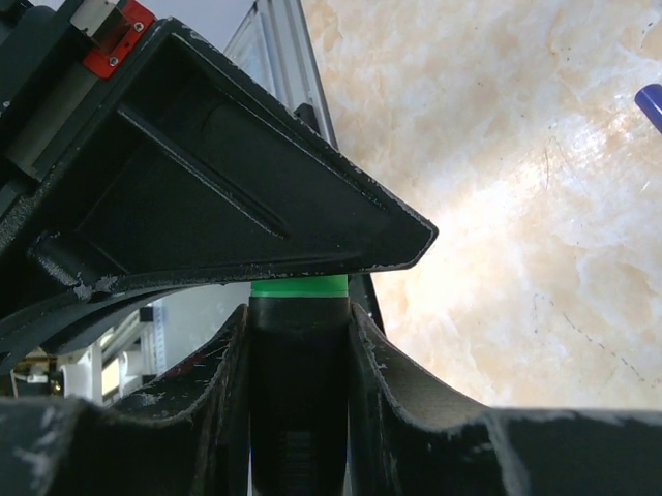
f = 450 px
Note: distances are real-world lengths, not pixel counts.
The point at (469, 474) and the point at (318, 115) are 443 mm apart.
Between the thick pen seen at (296, 413) and the point at (456, 213), the lens is nearest to the thick pen seen at (296, 413).
Between the point at (318, 168) and the point at (590, 300), the greater distance from the camera belongs to the point at (590, 300).
The straight-line distance between the thick pen seen at (296, 413) and the point at (143, 221) is 63 mm.
Straight-line distance, the point at (590, 300) to the point at (456, 213): 104 mm.
The 3D distance between the point at (318, 168) and the point at (511, 136) comes to 223 mm.
The point at (318, 115) sits 454 mm from the camera.
